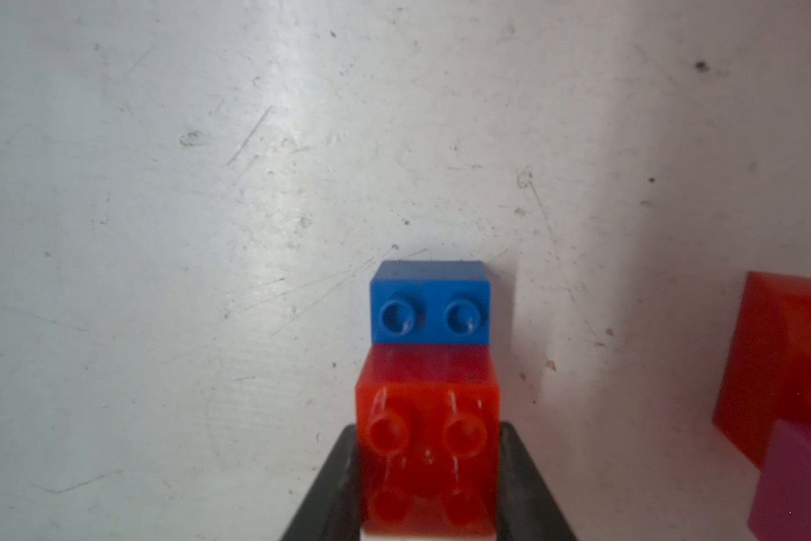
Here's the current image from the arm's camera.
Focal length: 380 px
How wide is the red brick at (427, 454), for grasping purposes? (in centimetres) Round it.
Approximately 3cm
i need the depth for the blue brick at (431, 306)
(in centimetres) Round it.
Approximately 10cm
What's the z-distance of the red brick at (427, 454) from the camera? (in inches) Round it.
Approximately 3in
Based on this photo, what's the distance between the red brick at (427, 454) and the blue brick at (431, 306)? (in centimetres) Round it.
Approximately 3cm
